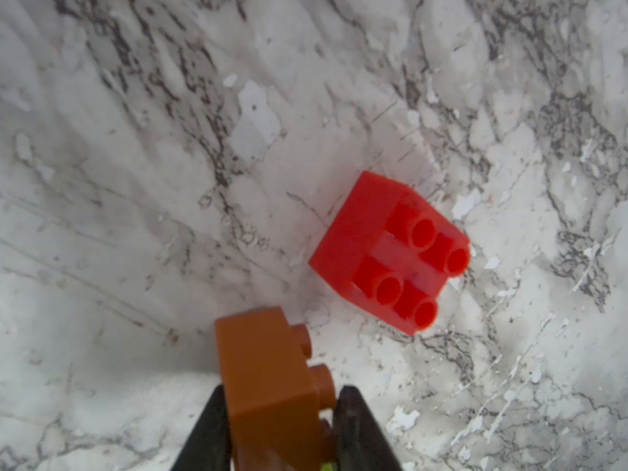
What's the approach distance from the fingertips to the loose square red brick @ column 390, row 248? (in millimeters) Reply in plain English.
Counting only the direction the gripper points, the loose square red brick @ column 390, row 248 is ahead of the jaw tips by 12 mm.
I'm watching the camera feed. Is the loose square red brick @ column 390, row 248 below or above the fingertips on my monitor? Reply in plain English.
The loose square red brick @ column 390, row 248 appears above the fingertips in the image.
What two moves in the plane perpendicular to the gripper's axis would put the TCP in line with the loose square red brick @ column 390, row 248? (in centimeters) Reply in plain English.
The sideways and vertical offset from the gripper's axis to the loose square red brick @ column 390, row 248 is 2.7 cm right and 3.7 cm up.
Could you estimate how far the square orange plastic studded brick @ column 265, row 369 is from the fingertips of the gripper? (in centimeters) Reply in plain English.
The distance from the fingertips to the square orange plastic studded brick @ column 265, row 369 is 2.0 cm.
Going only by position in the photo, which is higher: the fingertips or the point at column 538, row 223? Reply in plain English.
In the photo, the point at column 538, row 223 appears higher than the fingertips.
